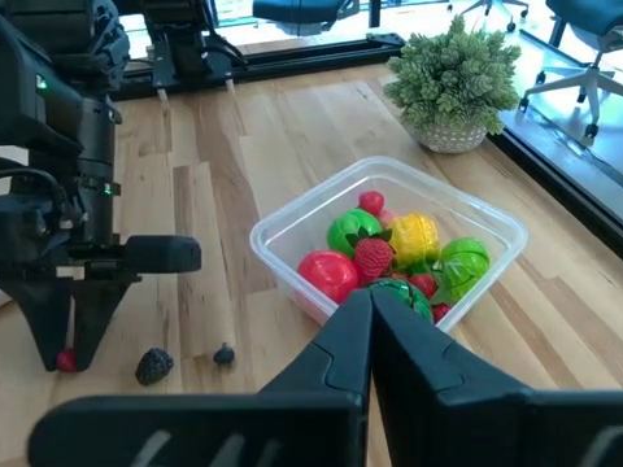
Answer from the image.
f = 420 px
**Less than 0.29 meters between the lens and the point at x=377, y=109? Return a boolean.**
false

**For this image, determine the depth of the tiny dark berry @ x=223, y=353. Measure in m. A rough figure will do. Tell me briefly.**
Roughly 0.33 meters.

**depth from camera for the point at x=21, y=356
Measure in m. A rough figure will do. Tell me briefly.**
It's roughly 0.35 meters from the lens.

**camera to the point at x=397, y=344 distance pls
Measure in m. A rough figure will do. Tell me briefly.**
0.07 meters.

